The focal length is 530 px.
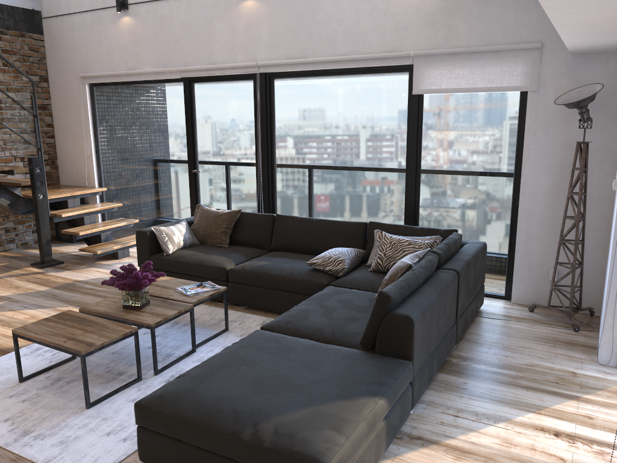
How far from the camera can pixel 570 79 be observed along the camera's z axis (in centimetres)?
414

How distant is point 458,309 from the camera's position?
3.68 metres

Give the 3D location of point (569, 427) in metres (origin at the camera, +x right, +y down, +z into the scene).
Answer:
(1.37, 0.98, 2.81)

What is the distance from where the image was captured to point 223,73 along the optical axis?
223 inches

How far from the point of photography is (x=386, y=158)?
5.06 meters

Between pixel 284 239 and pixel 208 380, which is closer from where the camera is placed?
pixel 208 380

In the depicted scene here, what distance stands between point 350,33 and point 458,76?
1095 millimetres

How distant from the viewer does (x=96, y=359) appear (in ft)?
11.9

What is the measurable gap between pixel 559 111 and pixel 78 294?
4.48 meters

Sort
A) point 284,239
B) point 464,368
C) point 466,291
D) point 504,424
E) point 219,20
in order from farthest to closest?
1. point 219,20
2. point 284,239
3. point 466,291
4. point 464,368
5. point 504,424

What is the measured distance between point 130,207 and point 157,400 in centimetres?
481

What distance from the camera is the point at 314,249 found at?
489 cm

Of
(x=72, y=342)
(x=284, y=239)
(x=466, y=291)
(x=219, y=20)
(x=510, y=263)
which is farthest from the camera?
(x=219, y=20)

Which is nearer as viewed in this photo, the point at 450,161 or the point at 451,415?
the point at 451,415

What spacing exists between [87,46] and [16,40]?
881 millimetres

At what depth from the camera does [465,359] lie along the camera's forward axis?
361 centimetres

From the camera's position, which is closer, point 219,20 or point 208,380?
point 208,380

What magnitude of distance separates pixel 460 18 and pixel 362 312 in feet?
8.75

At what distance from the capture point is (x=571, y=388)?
10.5 ft

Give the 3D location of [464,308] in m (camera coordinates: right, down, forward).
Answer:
(1.12, 0.49, 3.85)

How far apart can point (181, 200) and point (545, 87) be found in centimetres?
409

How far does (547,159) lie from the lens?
432 cm

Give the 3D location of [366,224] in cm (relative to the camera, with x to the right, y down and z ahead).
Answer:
(52, -13, 474)
